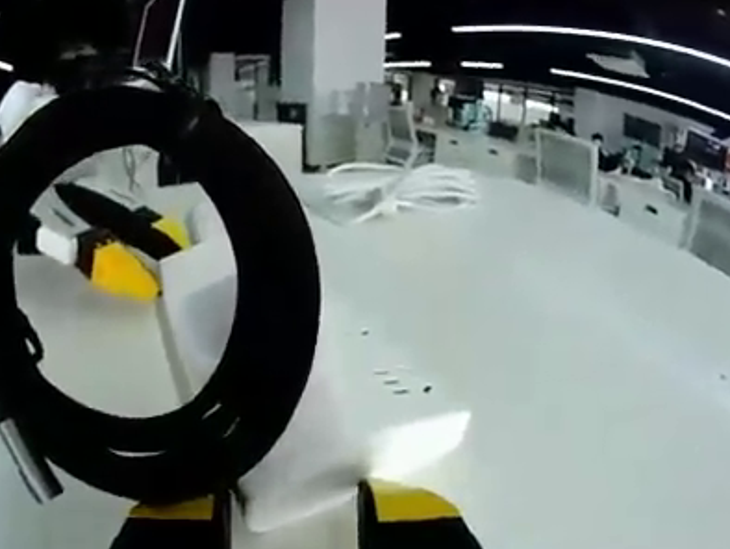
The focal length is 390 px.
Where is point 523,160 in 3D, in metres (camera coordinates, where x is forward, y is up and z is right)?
(2.328, 0.746, 1.047)

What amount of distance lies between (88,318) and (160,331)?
0.06m

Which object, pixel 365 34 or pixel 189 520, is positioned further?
pixel 365 34

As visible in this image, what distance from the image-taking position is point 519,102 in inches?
178.19

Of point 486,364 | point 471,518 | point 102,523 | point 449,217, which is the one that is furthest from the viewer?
point 449,217

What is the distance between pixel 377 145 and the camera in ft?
11.79

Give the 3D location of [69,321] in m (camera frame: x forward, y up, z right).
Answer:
(0.201, -0.027, -0.191)

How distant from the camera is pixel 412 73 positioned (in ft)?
15.99

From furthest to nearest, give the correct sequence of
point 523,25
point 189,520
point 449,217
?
point 523,25 → point 449,217 → point 189,520

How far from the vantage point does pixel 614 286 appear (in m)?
0.35

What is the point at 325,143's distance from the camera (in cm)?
434.7

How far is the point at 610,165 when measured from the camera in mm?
2322

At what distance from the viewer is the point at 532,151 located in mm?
2305

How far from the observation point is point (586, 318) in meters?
0.28

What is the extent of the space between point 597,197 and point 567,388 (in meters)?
2.11

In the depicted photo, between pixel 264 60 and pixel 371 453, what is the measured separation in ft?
18.51

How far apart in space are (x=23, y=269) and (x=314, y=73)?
14.537 feet

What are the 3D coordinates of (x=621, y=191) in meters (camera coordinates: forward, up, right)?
(1.828, 0.491, 1.467)

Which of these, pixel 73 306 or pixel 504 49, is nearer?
pixel 73 306

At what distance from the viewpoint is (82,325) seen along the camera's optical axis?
20.0 cm

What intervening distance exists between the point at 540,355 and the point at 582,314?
9.1 centimetres

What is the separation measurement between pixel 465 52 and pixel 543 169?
11.319 feet
